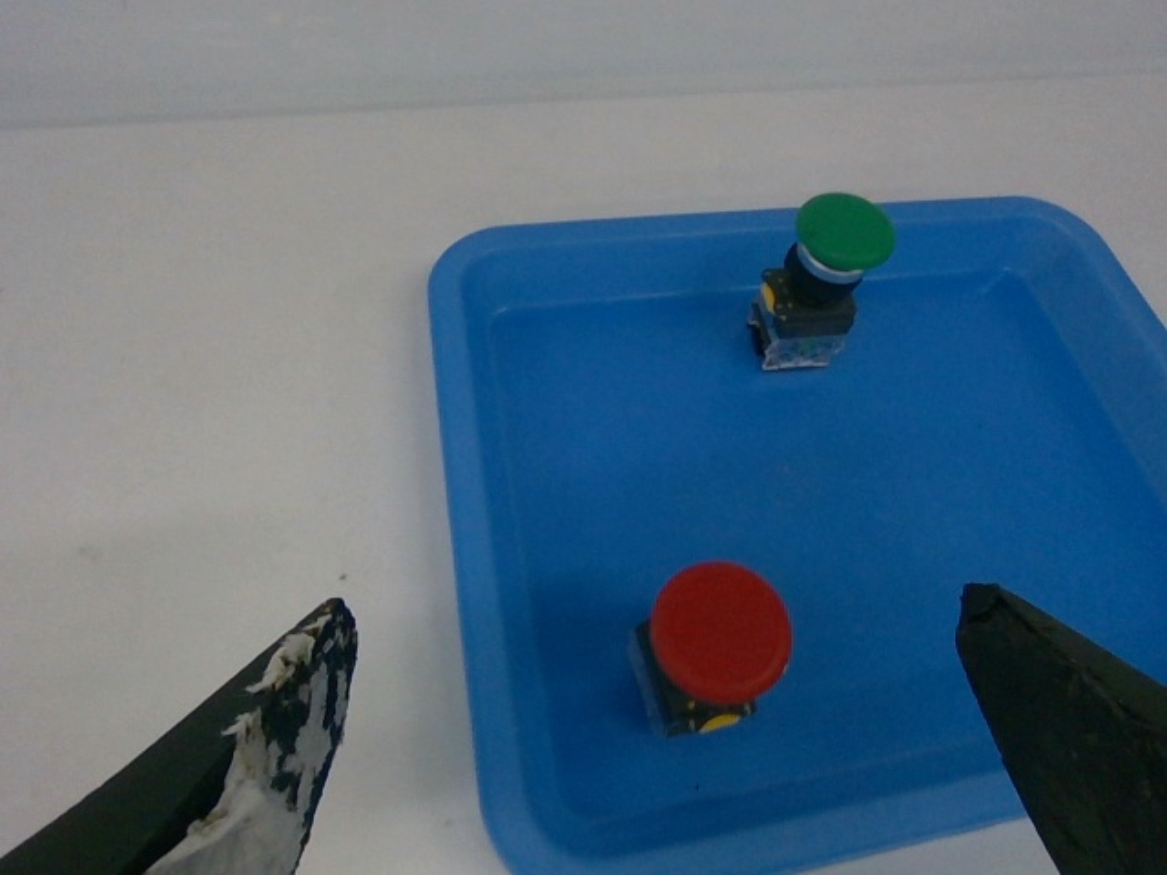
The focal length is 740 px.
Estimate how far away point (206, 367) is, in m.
0.306
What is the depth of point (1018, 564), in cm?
29.9
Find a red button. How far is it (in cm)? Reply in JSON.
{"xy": [719, 624], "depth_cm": 19.5}
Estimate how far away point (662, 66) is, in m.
0.441
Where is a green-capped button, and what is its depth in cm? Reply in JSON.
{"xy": [845, 232], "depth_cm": 27.5}
